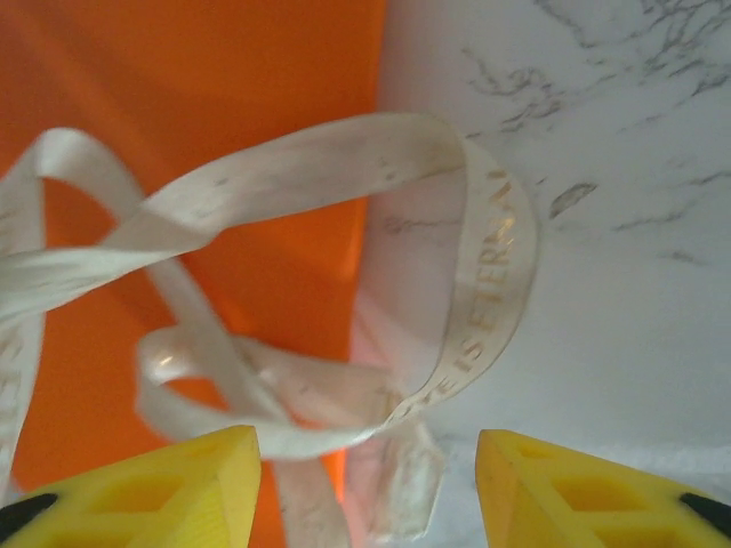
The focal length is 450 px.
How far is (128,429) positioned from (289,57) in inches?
7.61

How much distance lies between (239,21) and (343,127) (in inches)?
2.29

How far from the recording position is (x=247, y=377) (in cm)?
17.0

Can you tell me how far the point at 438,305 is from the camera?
162 mm

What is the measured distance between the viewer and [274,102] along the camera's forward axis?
0.154 meters

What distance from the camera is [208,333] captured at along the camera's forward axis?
0.587 ft

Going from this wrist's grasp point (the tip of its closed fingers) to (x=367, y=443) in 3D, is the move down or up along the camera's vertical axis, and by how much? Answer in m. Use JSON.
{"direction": "down", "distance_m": 0.035}

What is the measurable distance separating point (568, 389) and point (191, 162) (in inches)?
6.25

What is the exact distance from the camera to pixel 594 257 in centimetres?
13.2

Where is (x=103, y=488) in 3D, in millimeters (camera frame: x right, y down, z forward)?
(-39, 32, 67)

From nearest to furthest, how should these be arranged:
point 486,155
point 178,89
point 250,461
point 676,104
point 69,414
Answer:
point 250,461 < point 676,104 < point 486,155 < point 178,89 < point 69,414

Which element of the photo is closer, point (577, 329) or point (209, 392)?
point (577, 329)

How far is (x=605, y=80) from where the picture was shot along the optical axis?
0.398 feet

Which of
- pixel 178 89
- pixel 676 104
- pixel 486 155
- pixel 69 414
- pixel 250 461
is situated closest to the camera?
pixel 250 461

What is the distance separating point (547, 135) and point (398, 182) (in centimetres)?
4.7

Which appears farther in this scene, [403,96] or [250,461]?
[403,96]

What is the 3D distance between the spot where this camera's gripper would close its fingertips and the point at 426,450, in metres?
0.094

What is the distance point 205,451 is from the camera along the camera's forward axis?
3.12 inches

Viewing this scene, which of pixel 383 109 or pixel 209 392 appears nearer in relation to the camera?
pixel 383 109

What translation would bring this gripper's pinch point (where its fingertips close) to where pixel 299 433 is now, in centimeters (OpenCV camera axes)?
(-2.3, 1.8, 6.3)

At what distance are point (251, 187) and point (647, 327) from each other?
130 millimetres

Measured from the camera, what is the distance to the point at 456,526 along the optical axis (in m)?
0.179

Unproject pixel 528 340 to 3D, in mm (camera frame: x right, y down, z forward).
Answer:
(54, 21, 148)

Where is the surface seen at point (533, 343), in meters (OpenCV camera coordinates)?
(0.055, 0.021, 0.147)

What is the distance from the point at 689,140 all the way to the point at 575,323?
58 mm

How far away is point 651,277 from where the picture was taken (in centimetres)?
12.6

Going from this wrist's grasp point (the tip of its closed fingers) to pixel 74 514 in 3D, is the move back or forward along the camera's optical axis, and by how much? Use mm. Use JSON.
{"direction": "back", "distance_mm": 33}
